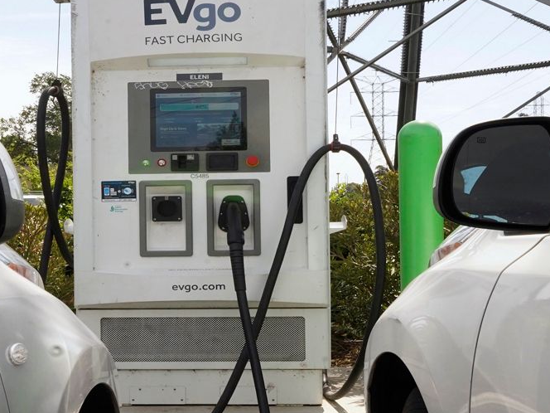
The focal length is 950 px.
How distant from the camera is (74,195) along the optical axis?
17.0ft

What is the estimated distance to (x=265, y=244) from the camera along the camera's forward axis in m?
5.15

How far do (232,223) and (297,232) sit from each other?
46cm

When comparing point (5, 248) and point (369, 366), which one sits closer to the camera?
point (5, 248)

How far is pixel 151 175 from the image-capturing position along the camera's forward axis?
5.14 metres

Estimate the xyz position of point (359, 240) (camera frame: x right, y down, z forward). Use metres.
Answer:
(0.71, 0.29, 8.01)

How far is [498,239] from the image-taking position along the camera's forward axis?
244cm

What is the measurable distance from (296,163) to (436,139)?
3.43 ft

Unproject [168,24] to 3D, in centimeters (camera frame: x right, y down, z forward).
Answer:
(-56, -96, 503)

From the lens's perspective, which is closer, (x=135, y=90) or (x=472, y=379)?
(x=472, y=379)

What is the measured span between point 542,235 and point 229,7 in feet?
10.6

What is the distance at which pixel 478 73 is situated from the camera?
587 inches

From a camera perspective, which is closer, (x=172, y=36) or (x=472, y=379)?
(x=472, y=379)

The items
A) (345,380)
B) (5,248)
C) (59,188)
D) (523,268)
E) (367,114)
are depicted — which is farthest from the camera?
(367,114)

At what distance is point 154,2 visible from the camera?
5037 millimetres

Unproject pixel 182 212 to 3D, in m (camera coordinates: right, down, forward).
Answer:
(-0.50, 0.03, 5.15)

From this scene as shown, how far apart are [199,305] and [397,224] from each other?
3012mm

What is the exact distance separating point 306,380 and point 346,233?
2865 millimetres

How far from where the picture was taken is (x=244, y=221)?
5072 mm

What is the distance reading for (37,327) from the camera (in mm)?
2269

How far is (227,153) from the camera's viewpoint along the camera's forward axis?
16.8 feet

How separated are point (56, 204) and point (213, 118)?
3.24 ft

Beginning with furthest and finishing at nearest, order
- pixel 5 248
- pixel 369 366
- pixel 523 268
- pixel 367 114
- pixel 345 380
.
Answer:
pixel 367 114 → pixel 345 380 → pixel 369 366 → pixel 5 248 → pixel 523 268
